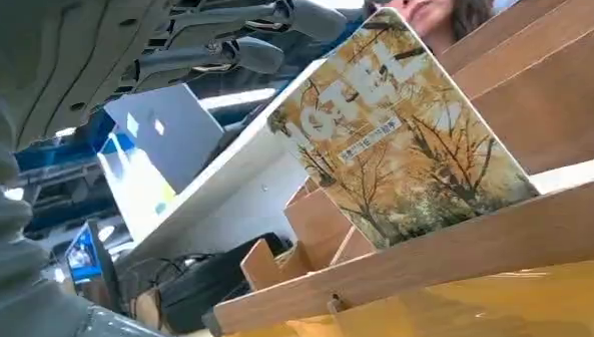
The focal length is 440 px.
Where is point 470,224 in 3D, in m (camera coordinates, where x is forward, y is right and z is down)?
(0.102, 0.042, 0.013)

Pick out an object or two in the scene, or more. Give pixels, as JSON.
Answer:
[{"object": "card", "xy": [395, 148]}, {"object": "box", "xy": [465, 245]}]

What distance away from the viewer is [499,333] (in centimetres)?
10.2

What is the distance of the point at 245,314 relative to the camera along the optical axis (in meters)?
0.197

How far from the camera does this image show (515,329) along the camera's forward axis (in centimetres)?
9.9

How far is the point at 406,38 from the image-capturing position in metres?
0.090

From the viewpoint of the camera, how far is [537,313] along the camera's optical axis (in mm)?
93

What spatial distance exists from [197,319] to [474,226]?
80.5 centimetres

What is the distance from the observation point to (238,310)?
0.654 feet

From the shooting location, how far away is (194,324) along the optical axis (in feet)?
2.696

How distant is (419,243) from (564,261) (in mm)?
36

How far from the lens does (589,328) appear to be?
0.086 metres

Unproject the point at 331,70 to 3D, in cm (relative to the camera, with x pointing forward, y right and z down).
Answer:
(10.4, 0.8, -2.3)
